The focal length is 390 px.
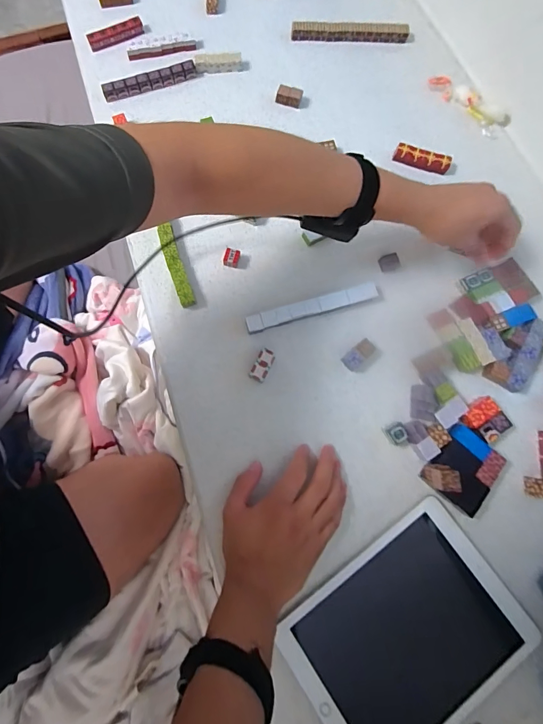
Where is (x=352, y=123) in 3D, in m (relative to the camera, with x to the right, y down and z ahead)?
(0.140, -0.415, 0.617)

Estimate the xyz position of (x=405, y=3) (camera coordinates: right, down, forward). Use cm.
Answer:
(25.9, -68.5, 65.0)

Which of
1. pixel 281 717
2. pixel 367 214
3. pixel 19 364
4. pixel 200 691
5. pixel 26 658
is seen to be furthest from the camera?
pixel 19 364

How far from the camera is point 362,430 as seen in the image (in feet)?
1.769

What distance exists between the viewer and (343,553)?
514 millimetres

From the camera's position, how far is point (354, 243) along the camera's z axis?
57.2cm

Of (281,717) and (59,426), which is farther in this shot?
(59,426)

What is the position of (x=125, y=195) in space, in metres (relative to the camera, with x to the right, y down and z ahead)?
(-0.108, -0.124, 0.256)

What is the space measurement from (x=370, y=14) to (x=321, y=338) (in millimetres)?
643

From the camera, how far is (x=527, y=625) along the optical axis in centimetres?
52.0

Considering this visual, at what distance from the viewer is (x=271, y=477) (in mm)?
512

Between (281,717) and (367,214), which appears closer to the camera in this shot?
(367,214)

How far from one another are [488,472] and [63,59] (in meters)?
1.351

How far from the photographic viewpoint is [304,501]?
47.5 centimetres

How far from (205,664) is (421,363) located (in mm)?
396

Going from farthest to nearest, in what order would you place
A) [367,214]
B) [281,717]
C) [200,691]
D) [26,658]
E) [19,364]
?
[19,364], [26,658], [281,717], [367,214], [200,691]

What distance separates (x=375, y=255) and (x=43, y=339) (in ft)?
1.877

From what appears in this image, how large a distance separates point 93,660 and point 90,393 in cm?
38.1

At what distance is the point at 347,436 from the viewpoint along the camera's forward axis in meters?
0.535

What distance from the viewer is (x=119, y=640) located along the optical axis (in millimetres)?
633

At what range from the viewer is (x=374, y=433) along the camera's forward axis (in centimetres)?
54.1

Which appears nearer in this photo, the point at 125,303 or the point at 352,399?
the point at 352,399

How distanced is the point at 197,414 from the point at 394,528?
0.870 ft
